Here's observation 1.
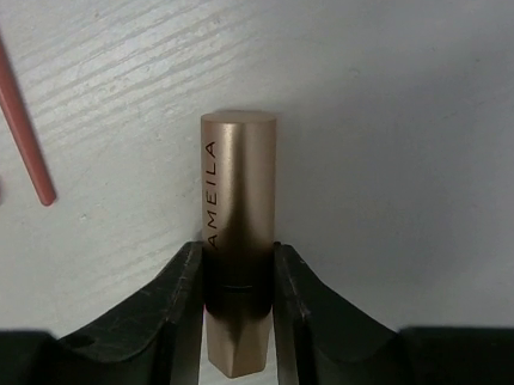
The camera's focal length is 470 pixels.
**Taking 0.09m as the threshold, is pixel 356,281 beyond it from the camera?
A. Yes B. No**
A

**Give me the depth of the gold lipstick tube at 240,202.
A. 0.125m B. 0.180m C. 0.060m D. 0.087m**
A

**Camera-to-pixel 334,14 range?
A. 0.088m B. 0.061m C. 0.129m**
C

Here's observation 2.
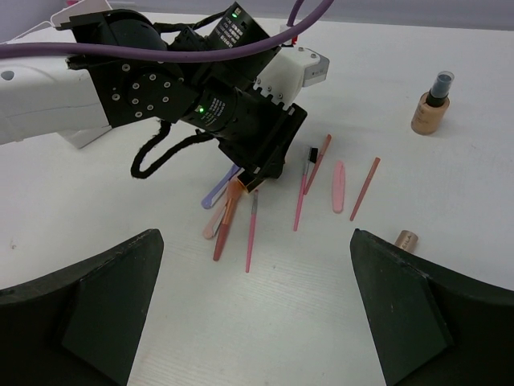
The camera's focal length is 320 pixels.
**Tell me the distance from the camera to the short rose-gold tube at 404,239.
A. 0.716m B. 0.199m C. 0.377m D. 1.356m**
C

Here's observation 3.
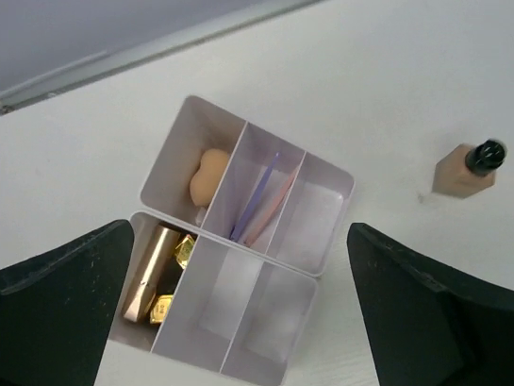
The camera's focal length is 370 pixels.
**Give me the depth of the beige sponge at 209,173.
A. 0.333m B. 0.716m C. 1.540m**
A

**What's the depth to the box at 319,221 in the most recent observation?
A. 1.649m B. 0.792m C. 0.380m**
C

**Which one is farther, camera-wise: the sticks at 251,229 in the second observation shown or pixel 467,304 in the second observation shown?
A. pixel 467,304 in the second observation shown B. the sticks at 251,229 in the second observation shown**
B

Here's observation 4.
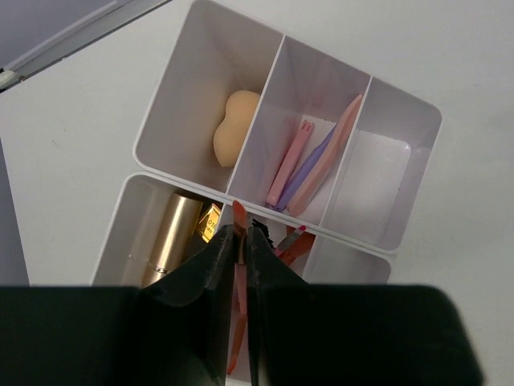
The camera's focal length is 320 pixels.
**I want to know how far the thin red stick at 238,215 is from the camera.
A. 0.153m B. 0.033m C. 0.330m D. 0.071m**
A

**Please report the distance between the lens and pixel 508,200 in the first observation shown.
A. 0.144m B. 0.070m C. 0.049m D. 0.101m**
A

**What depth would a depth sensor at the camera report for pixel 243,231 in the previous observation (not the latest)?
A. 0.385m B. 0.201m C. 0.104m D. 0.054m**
A

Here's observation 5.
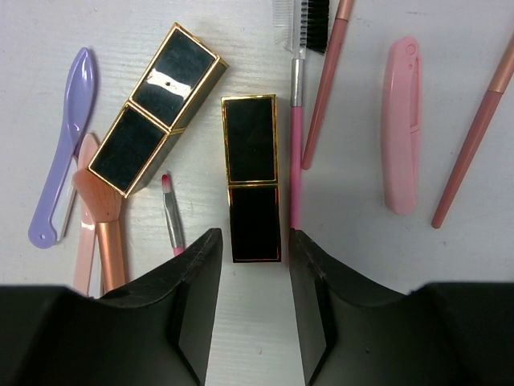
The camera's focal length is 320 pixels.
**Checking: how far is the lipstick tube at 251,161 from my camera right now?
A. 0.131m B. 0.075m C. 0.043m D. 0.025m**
A

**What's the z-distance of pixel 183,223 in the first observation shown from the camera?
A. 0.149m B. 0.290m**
A

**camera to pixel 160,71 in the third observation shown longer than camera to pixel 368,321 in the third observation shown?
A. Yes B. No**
A

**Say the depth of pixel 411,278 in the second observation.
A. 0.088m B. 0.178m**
A

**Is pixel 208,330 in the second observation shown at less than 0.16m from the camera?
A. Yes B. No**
B

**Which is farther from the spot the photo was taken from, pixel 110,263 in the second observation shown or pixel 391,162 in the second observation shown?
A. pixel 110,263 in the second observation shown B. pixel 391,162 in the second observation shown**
B

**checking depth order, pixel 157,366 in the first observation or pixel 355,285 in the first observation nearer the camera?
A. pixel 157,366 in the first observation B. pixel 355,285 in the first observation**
A

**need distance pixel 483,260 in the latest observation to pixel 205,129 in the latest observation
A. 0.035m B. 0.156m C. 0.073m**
B

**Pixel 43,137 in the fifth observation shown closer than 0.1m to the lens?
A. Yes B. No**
B

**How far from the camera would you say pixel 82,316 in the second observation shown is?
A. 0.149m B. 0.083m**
B

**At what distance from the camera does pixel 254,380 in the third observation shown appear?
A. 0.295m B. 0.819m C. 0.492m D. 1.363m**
A

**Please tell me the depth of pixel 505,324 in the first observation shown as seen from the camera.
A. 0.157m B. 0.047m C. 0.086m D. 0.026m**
A

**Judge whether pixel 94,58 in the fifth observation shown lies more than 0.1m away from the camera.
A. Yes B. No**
A

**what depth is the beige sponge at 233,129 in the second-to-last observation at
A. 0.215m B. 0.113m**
A

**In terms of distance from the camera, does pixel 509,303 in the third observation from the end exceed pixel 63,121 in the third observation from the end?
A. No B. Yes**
A

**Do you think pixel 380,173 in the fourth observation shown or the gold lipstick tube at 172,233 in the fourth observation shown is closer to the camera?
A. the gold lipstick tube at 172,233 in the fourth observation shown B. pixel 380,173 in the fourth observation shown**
A

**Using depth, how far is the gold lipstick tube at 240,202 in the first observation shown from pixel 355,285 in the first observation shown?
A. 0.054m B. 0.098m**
A

